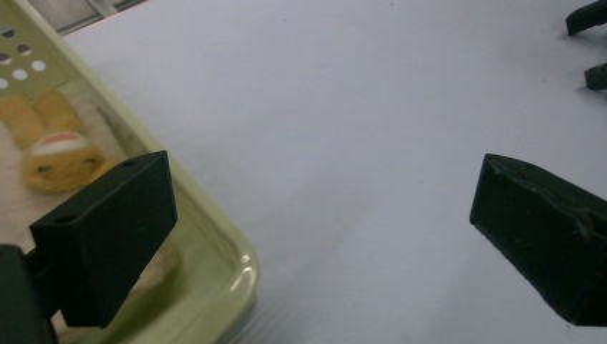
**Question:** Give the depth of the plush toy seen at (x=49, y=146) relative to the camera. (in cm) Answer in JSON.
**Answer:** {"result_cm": 16.7}

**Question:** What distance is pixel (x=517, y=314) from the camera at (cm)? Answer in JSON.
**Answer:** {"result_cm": 18.5}

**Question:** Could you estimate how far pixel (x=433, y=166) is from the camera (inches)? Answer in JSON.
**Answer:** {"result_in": 9.4}

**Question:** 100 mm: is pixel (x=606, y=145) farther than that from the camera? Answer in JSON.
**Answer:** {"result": true}

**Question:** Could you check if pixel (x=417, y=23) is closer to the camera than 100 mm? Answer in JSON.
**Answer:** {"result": false}

